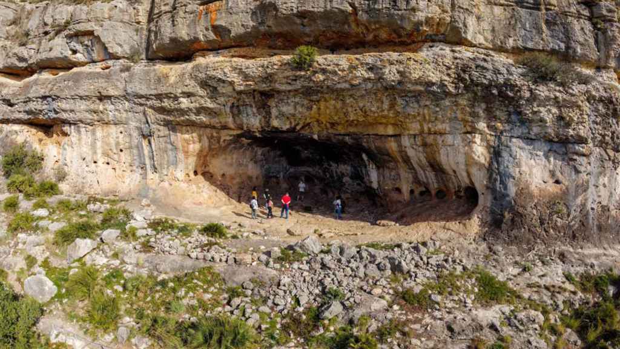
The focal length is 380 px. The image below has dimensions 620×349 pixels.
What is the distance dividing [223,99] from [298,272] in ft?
21.5

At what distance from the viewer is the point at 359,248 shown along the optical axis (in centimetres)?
1074

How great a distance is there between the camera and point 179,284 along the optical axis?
9.70 m

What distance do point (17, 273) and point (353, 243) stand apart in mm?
9232

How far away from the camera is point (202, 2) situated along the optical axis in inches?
507

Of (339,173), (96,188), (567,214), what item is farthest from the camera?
(339,173)

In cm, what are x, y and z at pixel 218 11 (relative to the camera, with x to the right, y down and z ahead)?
(-302, -540, 1253)

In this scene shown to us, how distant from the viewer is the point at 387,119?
1245 centimetres

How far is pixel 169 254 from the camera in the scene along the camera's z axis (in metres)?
10.7

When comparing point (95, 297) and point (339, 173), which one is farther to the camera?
point (339, 173)

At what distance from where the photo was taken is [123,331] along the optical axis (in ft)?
28.3

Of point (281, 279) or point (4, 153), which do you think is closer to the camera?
point (281, 279)

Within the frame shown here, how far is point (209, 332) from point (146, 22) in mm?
11553

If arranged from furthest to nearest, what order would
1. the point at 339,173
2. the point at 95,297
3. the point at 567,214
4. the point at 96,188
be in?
the point at 339,173, the point at 96,188, the point at 567,214, the point at 95,297

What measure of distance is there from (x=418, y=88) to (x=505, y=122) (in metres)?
2.76

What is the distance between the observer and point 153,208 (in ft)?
43.8

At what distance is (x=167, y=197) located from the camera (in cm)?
1377

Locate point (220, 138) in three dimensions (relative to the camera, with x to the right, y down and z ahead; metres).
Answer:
(-3.40, -1.36, 14.30)

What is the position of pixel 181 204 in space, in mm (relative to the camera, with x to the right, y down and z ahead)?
(-4691, 1093, 13805)

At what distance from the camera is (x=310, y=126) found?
1360 centimetres

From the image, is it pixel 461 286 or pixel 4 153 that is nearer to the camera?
pixel 461 286

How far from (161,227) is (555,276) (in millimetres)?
11464

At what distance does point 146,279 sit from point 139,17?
9866 millimetres
